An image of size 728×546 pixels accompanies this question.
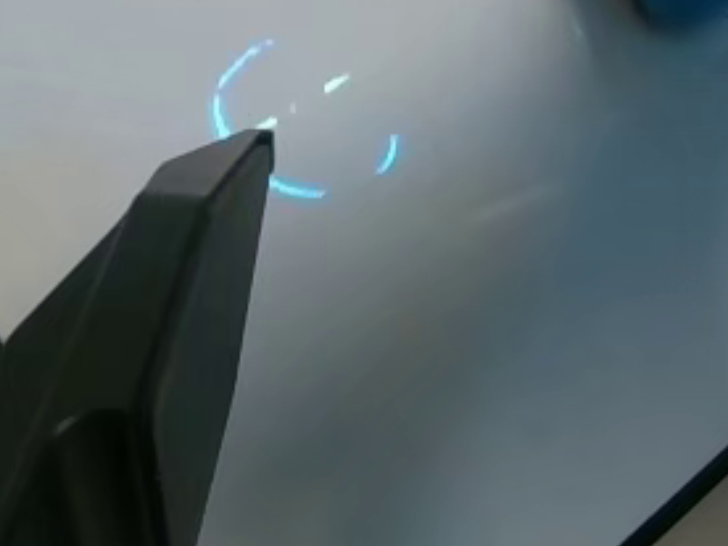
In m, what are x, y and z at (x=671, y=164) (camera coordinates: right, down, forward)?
(0.062, -0.021, 0.203)

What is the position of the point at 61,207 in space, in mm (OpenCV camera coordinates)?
(-42, -10, 152)

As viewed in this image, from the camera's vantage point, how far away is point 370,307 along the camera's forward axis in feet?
0.582

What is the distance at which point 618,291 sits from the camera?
20.0cm

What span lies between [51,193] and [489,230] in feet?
0.245

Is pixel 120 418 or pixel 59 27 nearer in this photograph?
pixel 120 418

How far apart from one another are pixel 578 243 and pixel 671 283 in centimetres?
2.5

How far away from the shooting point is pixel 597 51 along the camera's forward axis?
192mm

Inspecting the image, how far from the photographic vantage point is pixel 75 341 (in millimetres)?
86

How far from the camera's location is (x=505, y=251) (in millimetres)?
188

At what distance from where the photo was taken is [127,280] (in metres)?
0.091

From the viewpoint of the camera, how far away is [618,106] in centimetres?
19.6

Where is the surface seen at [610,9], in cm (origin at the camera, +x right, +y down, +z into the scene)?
(4.7, -5.1, 19.3)

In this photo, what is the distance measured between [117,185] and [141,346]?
0.075 metres

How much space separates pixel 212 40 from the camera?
0.159 metres

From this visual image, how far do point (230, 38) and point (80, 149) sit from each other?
28mm

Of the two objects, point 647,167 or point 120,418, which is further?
point 647,167

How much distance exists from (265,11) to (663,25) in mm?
82

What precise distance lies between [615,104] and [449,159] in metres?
0.039

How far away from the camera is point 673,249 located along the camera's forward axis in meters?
0.205
